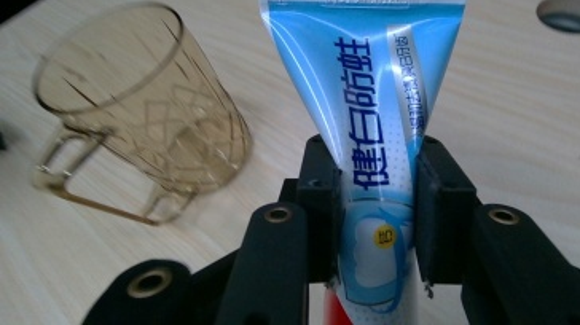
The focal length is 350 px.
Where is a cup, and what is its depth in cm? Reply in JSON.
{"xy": [144, 115], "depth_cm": 16.8}
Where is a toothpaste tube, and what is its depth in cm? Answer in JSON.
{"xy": [364, 34], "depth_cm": 8.5}
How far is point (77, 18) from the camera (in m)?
0.39
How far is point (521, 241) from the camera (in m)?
0.06
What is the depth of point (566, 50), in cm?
24.9
